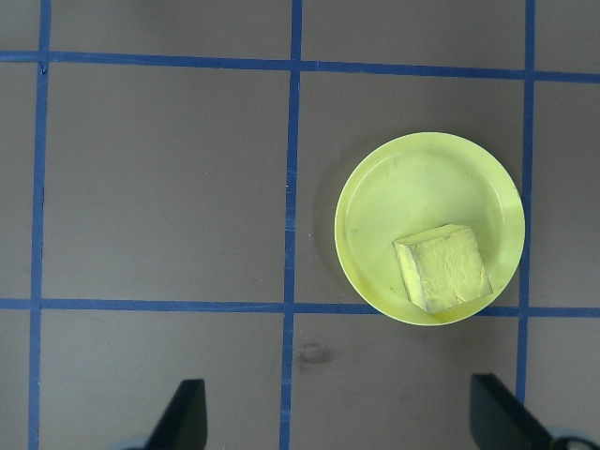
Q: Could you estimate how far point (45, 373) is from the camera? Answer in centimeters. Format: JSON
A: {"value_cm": 41.6}
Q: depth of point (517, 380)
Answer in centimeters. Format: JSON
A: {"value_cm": 43.8}
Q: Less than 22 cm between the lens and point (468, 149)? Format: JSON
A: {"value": false}
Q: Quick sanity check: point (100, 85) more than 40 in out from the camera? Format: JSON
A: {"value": false}
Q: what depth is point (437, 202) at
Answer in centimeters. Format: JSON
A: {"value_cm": 42.9}
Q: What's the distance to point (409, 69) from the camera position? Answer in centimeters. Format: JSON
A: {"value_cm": 42.8}
